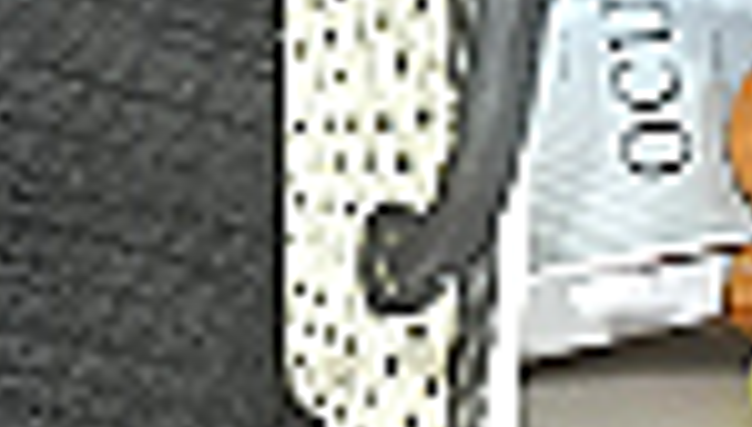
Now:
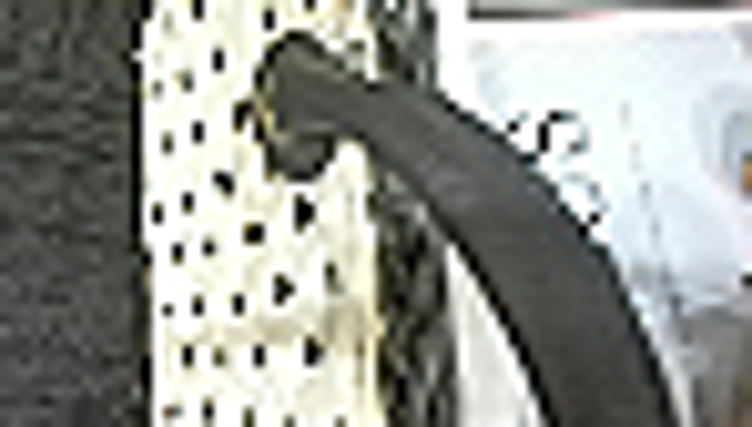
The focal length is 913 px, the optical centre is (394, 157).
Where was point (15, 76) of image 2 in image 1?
out of view
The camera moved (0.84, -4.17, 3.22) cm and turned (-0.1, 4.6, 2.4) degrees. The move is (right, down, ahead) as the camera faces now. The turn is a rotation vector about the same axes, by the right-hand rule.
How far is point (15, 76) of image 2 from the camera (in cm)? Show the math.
Same point in image 1: out of view, so can't triangulate
Depth by eye ≈ 31.0 cm
